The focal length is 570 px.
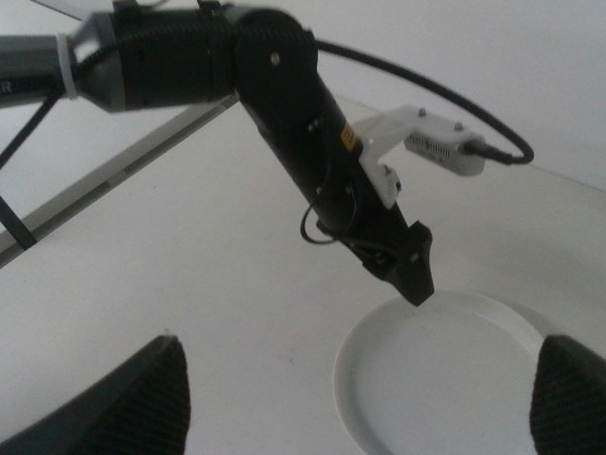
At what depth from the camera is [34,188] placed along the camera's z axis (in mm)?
799

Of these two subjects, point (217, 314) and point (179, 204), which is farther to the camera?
point (179, 204)

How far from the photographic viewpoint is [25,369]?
59.3 cm

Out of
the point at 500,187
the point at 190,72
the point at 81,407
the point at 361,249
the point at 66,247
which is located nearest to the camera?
the point at 81,407

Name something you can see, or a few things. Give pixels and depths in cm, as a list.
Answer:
- bowl (445, 367): 50.6 cm

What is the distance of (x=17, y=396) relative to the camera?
0.572 metres

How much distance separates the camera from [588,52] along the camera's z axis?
52.6 centimetres

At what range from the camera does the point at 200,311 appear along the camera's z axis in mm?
601

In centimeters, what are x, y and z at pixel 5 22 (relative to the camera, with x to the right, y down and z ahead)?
(-61.2, -42.3, 121.4)

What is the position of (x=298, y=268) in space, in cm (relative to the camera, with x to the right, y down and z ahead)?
(-0.5, 4.4, 61.7)

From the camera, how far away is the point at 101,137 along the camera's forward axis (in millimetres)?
861

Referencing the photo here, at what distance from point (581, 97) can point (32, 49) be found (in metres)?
0.492

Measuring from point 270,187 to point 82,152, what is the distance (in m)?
0.310

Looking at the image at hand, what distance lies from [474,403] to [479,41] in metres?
0.376

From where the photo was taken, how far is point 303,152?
0.375 m

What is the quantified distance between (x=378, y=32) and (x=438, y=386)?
0.441 m

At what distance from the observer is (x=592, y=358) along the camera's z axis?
101 millimetres

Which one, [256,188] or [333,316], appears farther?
[256,188]
